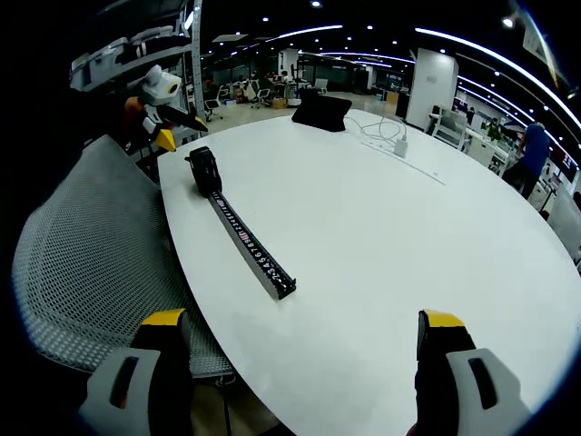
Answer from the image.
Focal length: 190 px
Q: Check: the spot at x=235, y=122 nearer than 2000 millimetres to camera? Yes or no?
A: No.
Q: Check: the spot at x=422, y=119 nearer than 8400 millimetres to camera? Yes or no?
A: Yes.
Q: Check: the spot at x=232, y=130 nearer than 300 millimetres to camera? Yes or no?
A: No.
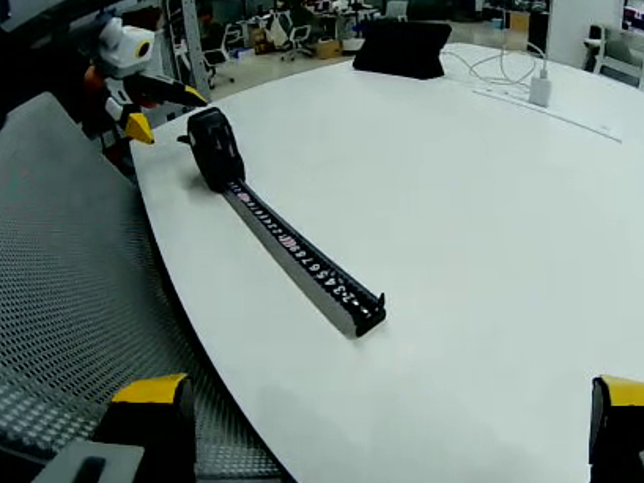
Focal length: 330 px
Q: Check: the spot at x=517, y=244 nearer than 100 millimetres to camera? Yes or no?
A: No.
Q: Check: the spot at x=125, y=54 nearer than 180 millimetres to camera? Yes or no?
A: No.
Q: Check: the spot at x=249, y=159 nearer than 600 millimetres to camera? Yes or no?
A: Yes.
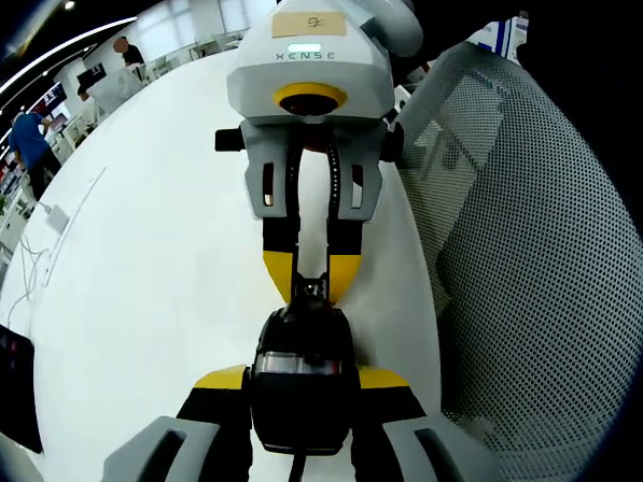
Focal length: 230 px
Q: Check: the spot at x=248, y=305 nearer than 300 millimetres to camera? Yes or no?
A: Yes.
Q: Check: the spot at x=425, y=407 nearer than 300 millimetres to camera? Yes or no?
A: Yes.
Q: Check: the spot at x=124, y=241 nearer than 140 millimetres to camera? Yes or no?
A: No.
